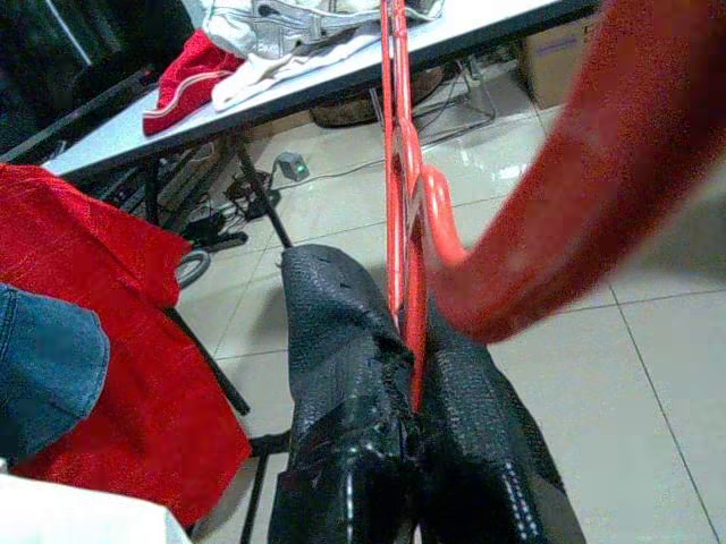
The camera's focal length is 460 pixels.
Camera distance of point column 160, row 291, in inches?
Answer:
28 inches
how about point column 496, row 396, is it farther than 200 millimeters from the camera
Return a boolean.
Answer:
false
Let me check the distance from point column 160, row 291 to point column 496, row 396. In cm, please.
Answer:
73 centimeters
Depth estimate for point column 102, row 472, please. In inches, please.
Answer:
26 inches
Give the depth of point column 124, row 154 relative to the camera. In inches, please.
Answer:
26 inches
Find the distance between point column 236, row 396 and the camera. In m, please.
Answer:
1.09 meters
